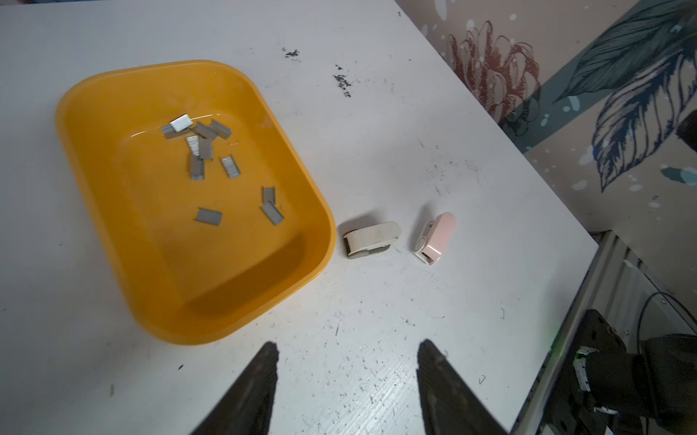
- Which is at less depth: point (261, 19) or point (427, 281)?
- Of point (261, 19) and point (427, 281), nearest the camera position is point (427, 281).
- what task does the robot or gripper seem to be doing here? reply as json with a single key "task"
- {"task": "handling small staplers and strips of staples on a table, possibly sorting them with the bin"}
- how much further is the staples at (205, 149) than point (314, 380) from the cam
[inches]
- Along the depth axis, the staples at (205, 149) lie beyond point (314, 380) by 1.7 inches.
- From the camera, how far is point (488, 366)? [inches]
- The z-distance from the camera to point (488, 366) is 11.9 inches.
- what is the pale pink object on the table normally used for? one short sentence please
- it's a small stapler, normally used for fastening sheets of paper together.
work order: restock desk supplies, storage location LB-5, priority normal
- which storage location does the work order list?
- location LB-5
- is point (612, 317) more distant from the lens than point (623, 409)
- Yes.
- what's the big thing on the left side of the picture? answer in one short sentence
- it's a yellow-orange plastic bin with rounded corners.
